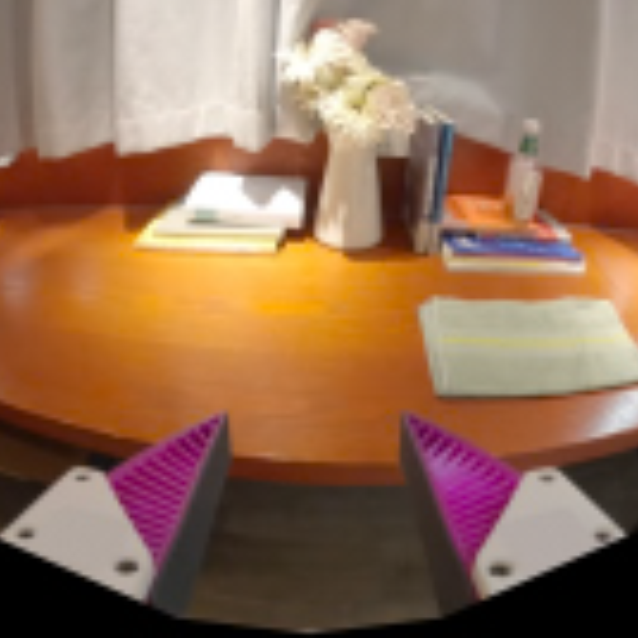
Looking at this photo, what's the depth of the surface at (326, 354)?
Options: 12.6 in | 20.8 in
20.8 in
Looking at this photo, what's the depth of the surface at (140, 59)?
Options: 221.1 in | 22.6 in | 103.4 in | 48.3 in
22.6 in
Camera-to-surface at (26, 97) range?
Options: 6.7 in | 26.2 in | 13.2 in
26.2 in
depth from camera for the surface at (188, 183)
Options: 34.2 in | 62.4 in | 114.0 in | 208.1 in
34.2 in
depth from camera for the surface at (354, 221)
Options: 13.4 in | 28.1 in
28.1 in
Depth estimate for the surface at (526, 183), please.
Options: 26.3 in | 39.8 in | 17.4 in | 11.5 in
26.3 in
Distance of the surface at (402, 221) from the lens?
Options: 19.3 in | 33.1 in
33.1 in
